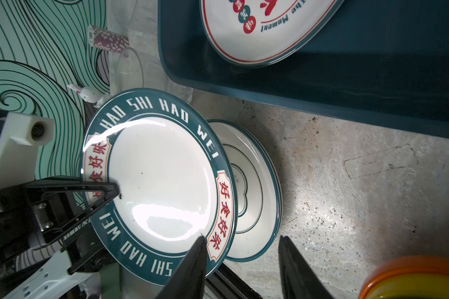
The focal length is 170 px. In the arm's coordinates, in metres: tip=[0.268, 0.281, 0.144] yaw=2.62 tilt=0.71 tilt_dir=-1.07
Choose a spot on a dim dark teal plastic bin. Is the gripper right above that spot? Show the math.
Dim dark teal plastic bin: pixel (385, 69)
Where the gripper would land: (307, 180)
Gap right in the image: about 0.063 m
Gap up in the image: about 0.108 m
Image right, in the arm's axes = (cos(yaw), sin(yaw)) = (cos(2.62), sin(2.62)) = (-0.867, 0.498)
Image up, in the arm's axes = (-sin(yaw), cos(yaw)) = (-0.498, -0.867)
Move = gap right * image right + gap up * image up = 0.063 * (-0.867, 0.498) + 0.108 * (-0.498, -0.867) = (-0.108, -0.062) m
Goal = tip + move = (0.268, 0.281) + (-0.108, -0.062) = (0.160, 0.219) m
Distance to move = sqrt((-0.108)^2 + (-0.062)^2) = 0.125 m
Lined up (within 0.02 m)? 0.125 >= 0.02, so no
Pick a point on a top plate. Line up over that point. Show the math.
Top plate: pixel (257, 32)
Where the gripper would land: (307, 180)
Gap right in the image: about -0.056 m
Gap up in the image: about 0.164 m
Image right, in the arm's axes = (cos(yaw), sin(yaw)) = (cos(2.62), sin(2.62)) = (-0.867, 0.498)
Image up, in the arm's axes = (-sin(yaw), cos(yaw)) = (-0.498, -0.867)
Move = gap right * image right + gap up * image up = -0.056 * (-0.867, 0.498) + 0.164 * (-0.498, -0.867) = (-0.033, -0.170) m
Goal = tip + move = (0.268, 0.281) + (-0.033, -0.170) = (0.235, 0.111) m
Distance to move = sqrt((-0.033)^2 + (-0.170)^2) = 0.173 m
Already lined up (within 0.02 m)? 0.173 >= 0.02, so no
